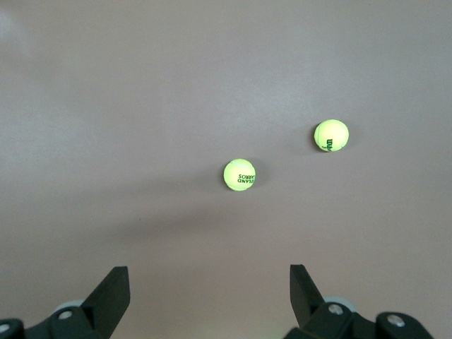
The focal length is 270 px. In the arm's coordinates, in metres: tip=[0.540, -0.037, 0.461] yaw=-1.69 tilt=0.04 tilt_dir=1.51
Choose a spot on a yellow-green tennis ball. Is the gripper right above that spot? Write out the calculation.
Yellow-green tennis ball: at (239, 176)
Spot straight below the gripper: (228, 175)
Error right in the image ≈ 0.022 m
Error up in the image ≈ 0.000 m
Image right, in the arm's axes = (cos(yaw), sin(yaw)) = (cos(-1.69), sin(-1.69)) = (-0.119, -0.993)
Image up, in the arm's axes = (-sin(yaw), cos(yaw)) = (0.993, -0.119)
Move = error right * image right + error up * image up = 0.022 * (-0.119, -0.993) + 0.000 * (0.993, -0.119) = (-0.003, -0.022) m
New position = tip + move = (0.540, -0.037) + (-0.003, -0.022) = (0.537, -0.059) m
Distance to move = sqrt((-0.003)^2 + (-0.022)^2) = 0.022 m
Lined up (within 0.02 m)? 0.022 >= 0.02, so no
